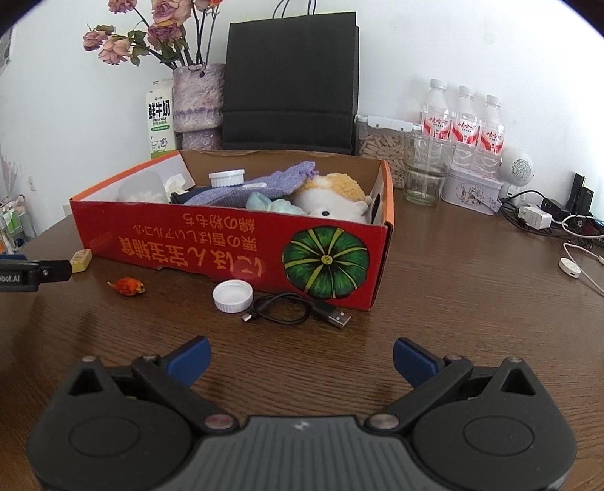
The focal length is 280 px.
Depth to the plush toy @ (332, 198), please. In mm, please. 263 millimetres
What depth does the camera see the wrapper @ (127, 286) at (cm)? 20.5 centimetres
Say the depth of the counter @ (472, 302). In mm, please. 218 millimetres
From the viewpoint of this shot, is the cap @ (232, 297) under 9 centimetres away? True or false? False
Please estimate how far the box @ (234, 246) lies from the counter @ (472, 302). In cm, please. 20.7 centimetres
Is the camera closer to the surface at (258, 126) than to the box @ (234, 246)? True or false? False
